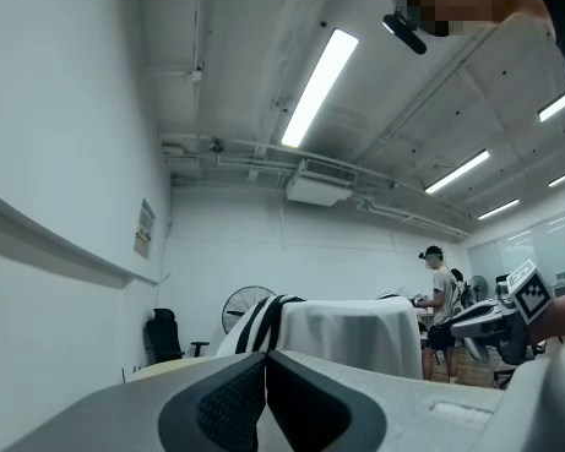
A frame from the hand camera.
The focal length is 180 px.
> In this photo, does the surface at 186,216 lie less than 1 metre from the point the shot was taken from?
no
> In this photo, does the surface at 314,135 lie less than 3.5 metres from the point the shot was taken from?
yes
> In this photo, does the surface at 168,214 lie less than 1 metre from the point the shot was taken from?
no
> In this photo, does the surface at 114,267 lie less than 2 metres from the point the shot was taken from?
yes
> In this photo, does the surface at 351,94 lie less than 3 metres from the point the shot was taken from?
yes
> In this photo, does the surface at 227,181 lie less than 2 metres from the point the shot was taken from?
no
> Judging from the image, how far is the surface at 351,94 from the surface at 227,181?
approximately 2.13 metres
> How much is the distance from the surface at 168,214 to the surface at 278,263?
approximately 1.80 metres
